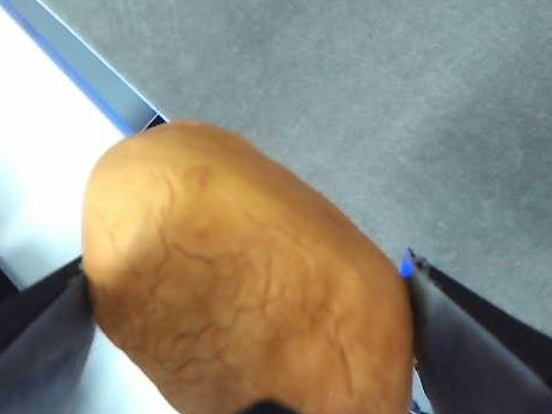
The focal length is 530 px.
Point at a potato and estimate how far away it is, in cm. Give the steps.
Location: (245, 284)
Endpoints: (160, 389), (334, 206)
Size in the image = sqrt((334 - 160)^2 + (389 - 206)^2) = 253 px
Real size ≈ 5.0 cm
Depth = focal length * real size / size in the image = 530 * 5.0 / 253 = 10.5 cm
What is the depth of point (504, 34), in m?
0.30
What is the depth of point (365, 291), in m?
0.10
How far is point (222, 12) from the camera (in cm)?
34.0
